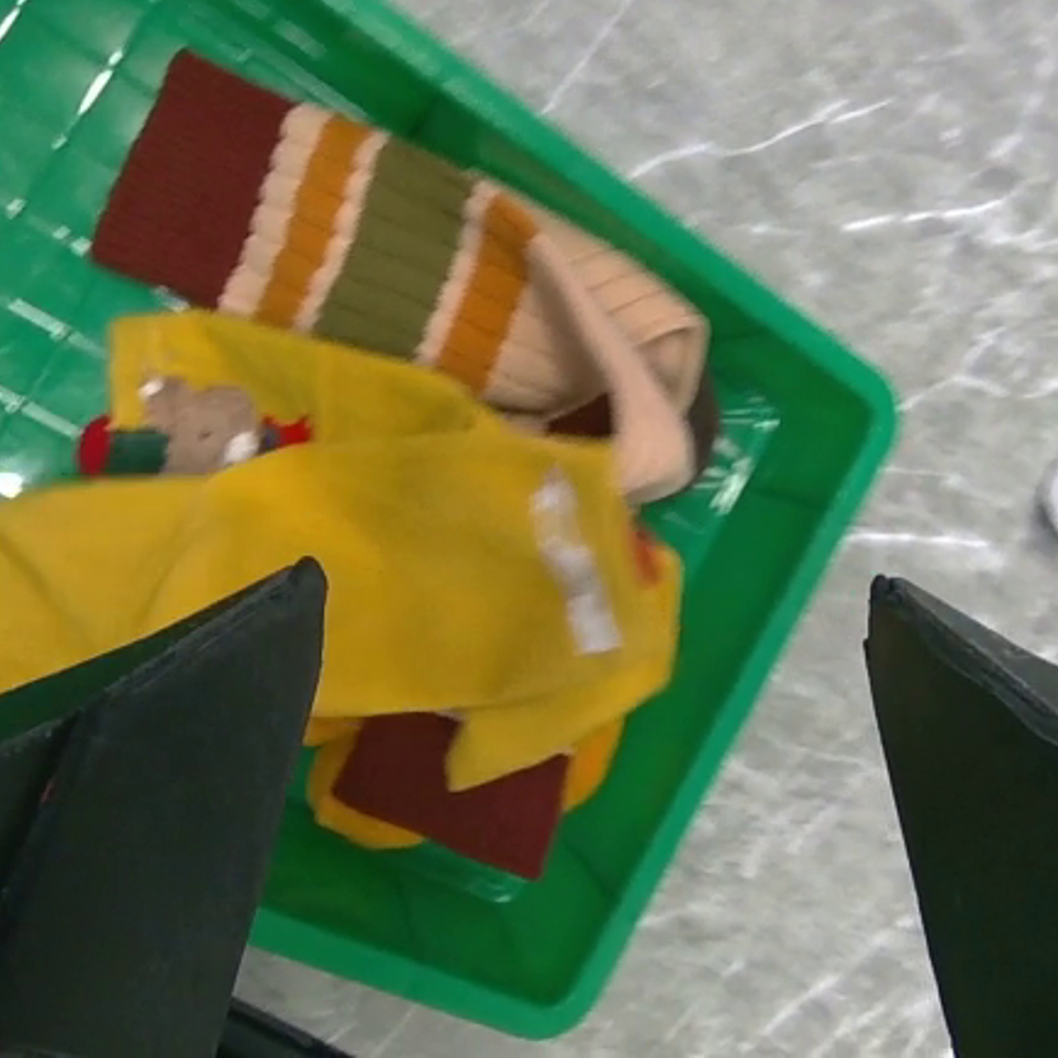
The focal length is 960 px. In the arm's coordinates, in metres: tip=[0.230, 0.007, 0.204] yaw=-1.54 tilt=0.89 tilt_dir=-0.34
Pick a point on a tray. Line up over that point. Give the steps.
Tray: pixel (830, 432)
Spot straight below the gripper: (442, 517)
Offset right in the picture: about 0.148 m
Offset up in the picture: about 0.021 m
Picture right, in the arm's axes = (cos(yaw), sin(yaw)) = (cos(-1.54), sin(-1.54)) = (0.031, -1.000)
Picture up, in the arm's axes = (-sin(yaw), cos(yaw)) = (1.000, 0.031)
Move = offset right * picture right + offset up * picture up = 0.148 * (0.031, -1.000) + 0.021 * (1.000, 0.031) = (0.026, -0.147) m
New position = tip + move = (0.230, 0.007) + (0.026, -0.147) = (0.256, -0.140) m
Length of the move = sqrt(0.026^2 + (-0.147)^2) = 0.149 m
Already lined up (within 0.02 m)? 0.149 >= 0.02, so no
